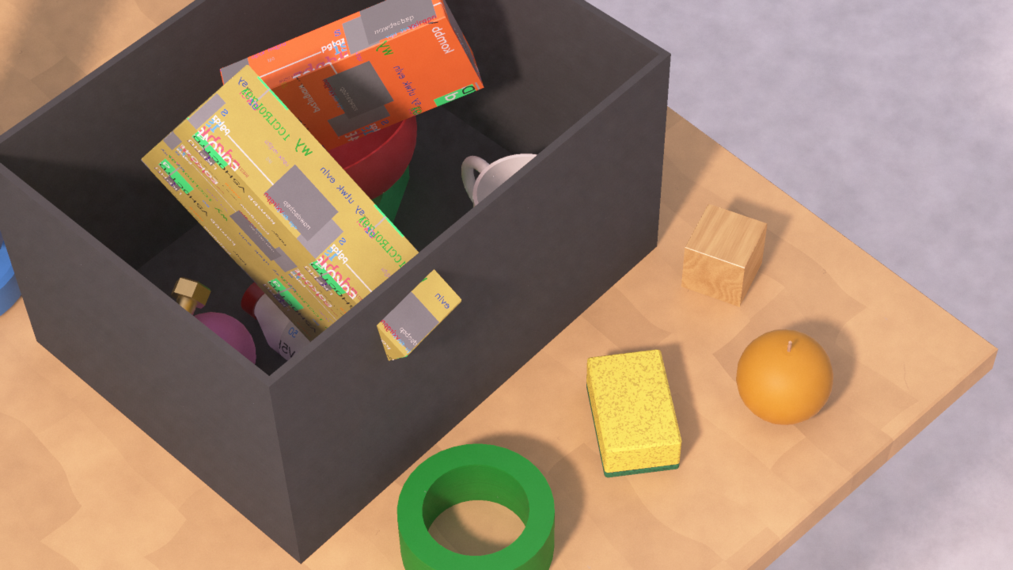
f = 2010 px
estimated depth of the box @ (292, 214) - 1.3 metres
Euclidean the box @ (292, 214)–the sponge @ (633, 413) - 0.3 metres
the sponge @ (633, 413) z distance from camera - 1.5 metres
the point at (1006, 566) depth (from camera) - 2.4 metres
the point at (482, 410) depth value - 1.5 metres
